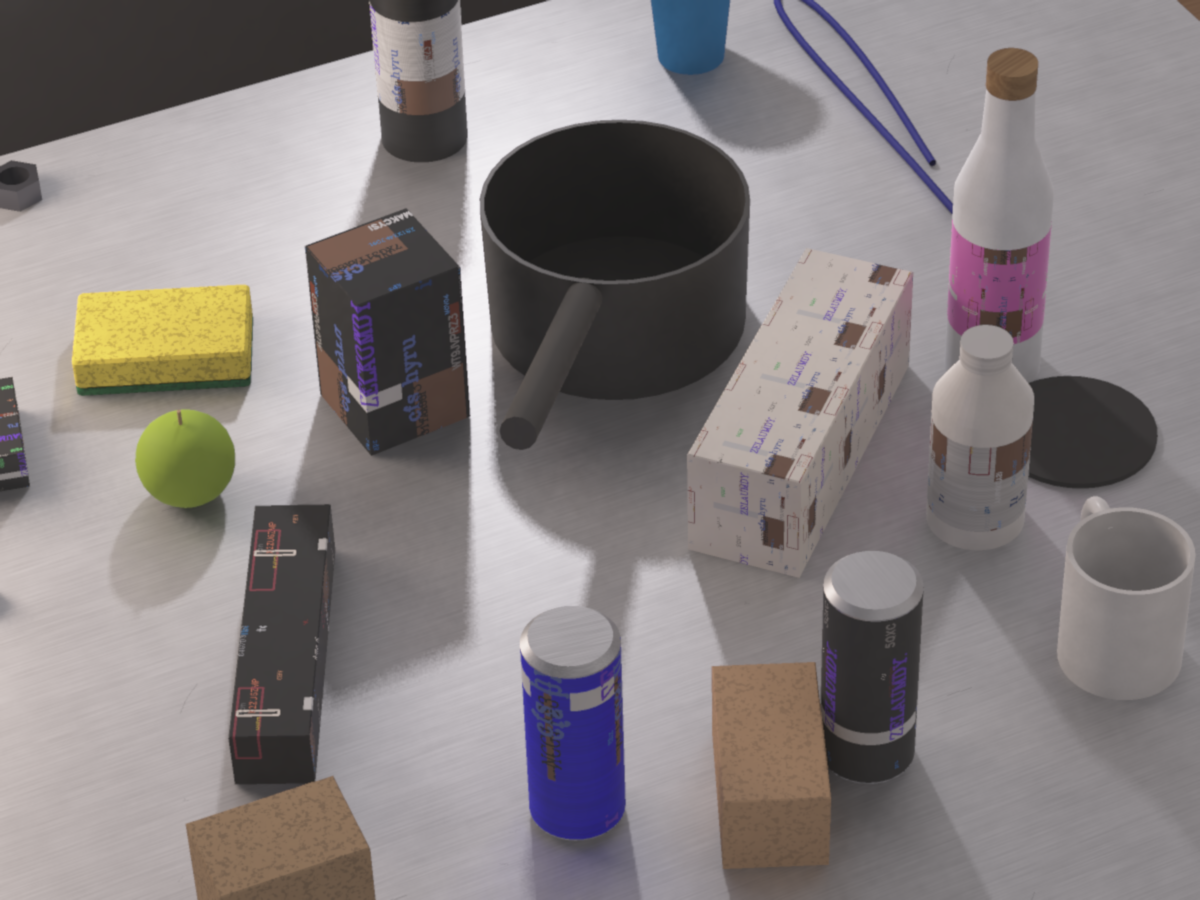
1. Estimate how far the can seen at (573, 722) lies from the spot at (1124, 285) in the physical scene.
About 2 feet.
2. depth of the spot at (515, 289)
About 7 feet.
3. Please tell me the depth of the mug seen at (1124, 601) as seen from the camera.
About 6 feet.
4. Please tell me the depth of the can seen at (573, 722) as seen from the camera.
About 6 feet.
5. camera to the spot at (1124, 285) distance pls
About 7 feet.
